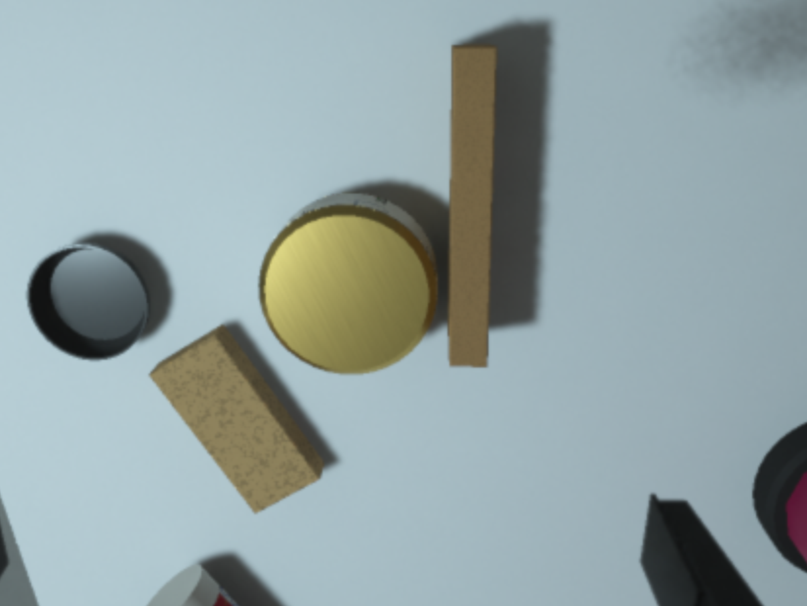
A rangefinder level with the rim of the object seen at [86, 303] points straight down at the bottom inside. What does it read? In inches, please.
~0.5 inches

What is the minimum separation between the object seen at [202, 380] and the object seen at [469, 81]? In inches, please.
~3.9 inches

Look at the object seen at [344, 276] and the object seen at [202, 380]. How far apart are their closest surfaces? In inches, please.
~1.3 inches

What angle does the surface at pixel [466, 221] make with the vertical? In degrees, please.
~90 degrees

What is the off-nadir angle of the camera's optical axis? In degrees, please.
~20 degrees

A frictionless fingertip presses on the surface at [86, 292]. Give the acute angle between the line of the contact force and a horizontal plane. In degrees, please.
~90 degrees

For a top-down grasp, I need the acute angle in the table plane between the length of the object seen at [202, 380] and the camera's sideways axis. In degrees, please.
~58 degrees

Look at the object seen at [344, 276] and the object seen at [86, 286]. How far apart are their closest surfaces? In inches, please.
~2.4 inches

